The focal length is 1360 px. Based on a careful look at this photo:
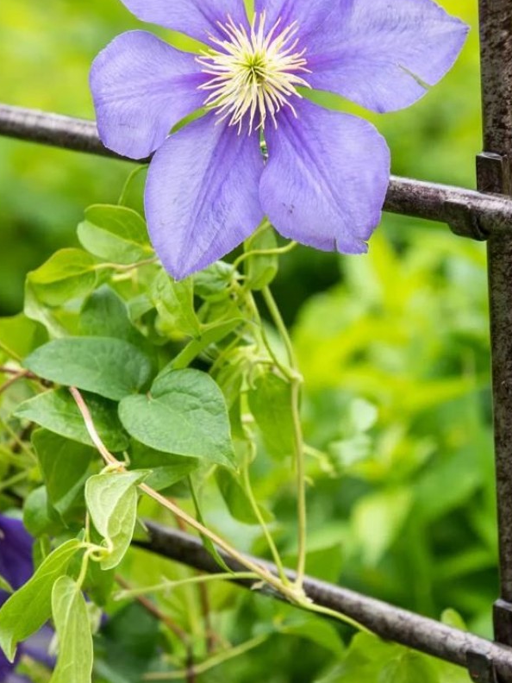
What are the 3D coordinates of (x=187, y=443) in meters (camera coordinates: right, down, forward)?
(-0.03, 0.04, 0.58)

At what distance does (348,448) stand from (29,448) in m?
0.21

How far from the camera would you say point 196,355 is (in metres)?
0.65

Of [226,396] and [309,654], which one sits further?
[309,654]

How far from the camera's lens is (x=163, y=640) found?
0.84 m

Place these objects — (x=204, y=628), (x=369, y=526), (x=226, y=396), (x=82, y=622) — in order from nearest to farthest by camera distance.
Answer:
(x=82, y=622)
(x=226, y=396)
(x=204, y=628)
(x=369, y=526)

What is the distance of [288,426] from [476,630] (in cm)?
59

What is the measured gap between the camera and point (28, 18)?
2.71m

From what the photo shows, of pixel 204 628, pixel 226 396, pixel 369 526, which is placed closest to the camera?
pixel 226 396

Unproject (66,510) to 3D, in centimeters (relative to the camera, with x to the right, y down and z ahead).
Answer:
(-9, 8, 66)

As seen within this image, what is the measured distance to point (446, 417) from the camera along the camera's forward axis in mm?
1356

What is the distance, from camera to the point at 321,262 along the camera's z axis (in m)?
2.33

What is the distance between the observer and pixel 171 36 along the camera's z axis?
2.61 meters

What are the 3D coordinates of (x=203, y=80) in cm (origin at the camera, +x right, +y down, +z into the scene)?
(-2, -11, 59)

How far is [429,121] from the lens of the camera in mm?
2542

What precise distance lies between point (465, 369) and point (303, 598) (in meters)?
0.80

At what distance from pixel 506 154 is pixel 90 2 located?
2.56 meters

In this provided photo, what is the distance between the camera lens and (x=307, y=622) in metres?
0.74

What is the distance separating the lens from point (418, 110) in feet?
8.24

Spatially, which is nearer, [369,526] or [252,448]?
[252,448]

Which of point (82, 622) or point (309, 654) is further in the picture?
point (309, 654)

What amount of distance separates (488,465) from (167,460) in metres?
0.59

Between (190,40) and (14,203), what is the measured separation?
2.06 feet
